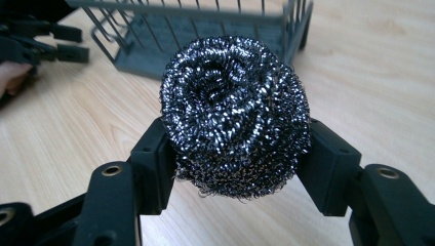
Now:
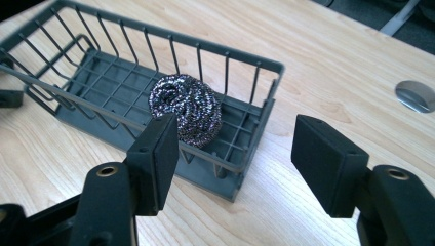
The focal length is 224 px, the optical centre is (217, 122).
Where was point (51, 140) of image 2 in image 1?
[112, 85]
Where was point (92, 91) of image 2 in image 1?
[143, 36]
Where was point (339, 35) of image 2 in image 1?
out of view
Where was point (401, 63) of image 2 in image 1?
out of view
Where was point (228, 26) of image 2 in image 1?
out of view
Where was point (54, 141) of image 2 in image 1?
[114, 85]
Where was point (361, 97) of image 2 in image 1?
[417, 8]
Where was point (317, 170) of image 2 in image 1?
on the gripper
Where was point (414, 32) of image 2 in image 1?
out of view
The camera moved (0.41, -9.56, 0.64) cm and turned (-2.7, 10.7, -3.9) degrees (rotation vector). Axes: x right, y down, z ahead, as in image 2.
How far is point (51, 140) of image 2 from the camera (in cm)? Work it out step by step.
In image 1: (112, 85)
Lens distortion: small
Corrected for the turn = (112, 85) rotated by (2.7, -10.7, 3.9) degrees = (58, 60)
Parallax in y = 60 - 140 = -80 px
Pixels from centre = 60 - 122 = -62 px
Depth = (focal length * move down - pixels from centre * move ahead) / parallax = (224 * (-9.56) - (-62) * 0.64) / (-80) = (-2141.44 - (-39.68)) / (-80) = -2101.76 / (-80) = 26.3 cm
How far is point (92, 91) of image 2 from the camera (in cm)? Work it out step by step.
In image 1: (143, 36)
Lens distortion: small
Corrected for the turn = (143, 36) rotated by (2.7, -10.7, 3.9) degrees = (98, 9)
Parallax in y = 9 - 91 = -82 px
Pixels from centre = 9 - 122 = -113 px
Depth = (focal length * move down - pixels from centre * move ahead) / parallax = (224 * (-9.56) - (-113) * 0.64) / (-82) = (-2141.44 - (-72.32)) / (-82) = -2069.12 / (-82) = 25.2 cm
